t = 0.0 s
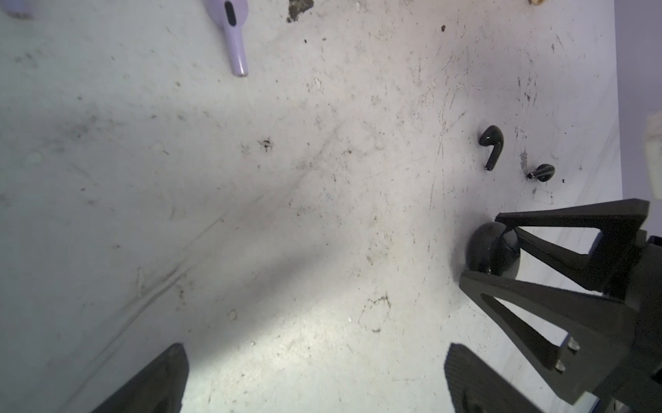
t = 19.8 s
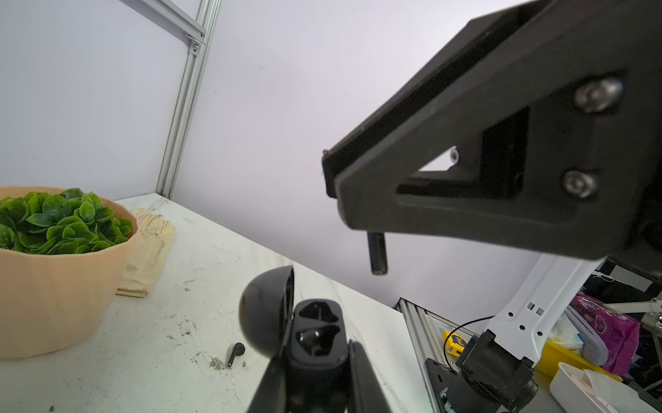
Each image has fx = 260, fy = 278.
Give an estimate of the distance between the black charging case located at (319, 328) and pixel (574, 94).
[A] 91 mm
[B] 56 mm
A
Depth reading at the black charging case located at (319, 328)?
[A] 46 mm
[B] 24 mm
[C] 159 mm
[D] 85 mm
D
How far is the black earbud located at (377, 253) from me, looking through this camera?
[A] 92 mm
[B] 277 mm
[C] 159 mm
A
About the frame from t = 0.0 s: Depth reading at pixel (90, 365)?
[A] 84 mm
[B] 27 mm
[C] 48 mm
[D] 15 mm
A
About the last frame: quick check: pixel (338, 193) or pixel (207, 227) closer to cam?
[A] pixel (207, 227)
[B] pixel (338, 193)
B
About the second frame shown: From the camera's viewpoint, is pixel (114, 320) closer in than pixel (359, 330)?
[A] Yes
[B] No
A
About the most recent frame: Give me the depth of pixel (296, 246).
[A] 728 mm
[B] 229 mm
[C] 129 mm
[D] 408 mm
A
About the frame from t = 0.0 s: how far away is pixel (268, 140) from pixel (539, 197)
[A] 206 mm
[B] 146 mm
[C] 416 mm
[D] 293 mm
D
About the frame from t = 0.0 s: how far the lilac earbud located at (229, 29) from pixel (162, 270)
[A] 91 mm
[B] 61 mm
A
